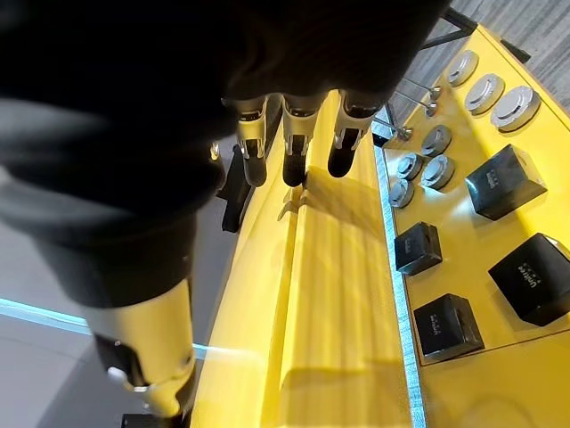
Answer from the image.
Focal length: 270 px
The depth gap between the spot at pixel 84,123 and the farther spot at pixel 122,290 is 1.1 inches.
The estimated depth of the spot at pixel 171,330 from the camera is 3.8 inches.
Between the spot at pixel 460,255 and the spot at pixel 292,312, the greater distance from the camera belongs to the spot at pixel 460,255.
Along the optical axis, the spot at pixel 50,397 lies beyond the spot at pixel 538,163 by 7.6 inches.
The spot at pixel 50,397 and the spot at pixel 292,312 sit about 34.4 inches from each other.
